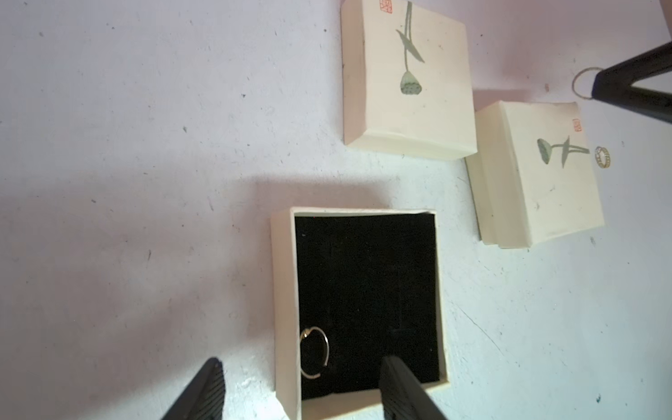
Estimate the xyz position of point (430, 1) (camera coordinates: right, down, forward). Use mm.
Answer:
(70, -149, 238)

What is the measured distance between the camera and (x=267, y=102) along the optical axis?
16.2 centimetres

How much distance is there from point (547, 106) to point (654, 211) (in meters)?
0.250

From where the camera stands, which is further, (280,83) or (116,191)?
(280,83)

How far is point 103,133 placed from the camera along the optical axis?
0.123 metres

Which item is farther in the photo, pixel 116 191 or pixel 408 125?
pixel 408 125

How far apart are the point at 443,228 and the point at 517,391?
4.83 inches

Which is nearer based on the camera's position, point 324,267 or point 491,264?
point 324,267

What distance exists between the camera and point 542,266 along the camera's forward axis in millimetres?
262

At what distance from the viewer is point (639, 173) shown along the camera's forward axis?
363 millimetres

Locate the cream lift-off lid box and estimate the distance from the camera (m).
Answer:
(285, 289), 0.139 m

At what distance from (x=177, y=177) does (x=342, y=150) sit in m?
0.094

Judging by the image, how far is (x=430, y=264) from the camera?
16.7cm

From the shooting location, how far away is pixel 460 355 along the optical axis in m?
0.210

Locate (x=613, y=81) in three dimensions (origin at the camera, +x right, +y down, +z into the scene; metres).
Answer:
(0.160, -0.070, 0.195)

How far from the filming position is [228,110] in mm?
151

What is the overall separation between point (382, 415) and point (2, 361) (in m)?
0.178

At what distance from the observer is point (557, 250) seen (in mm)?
274
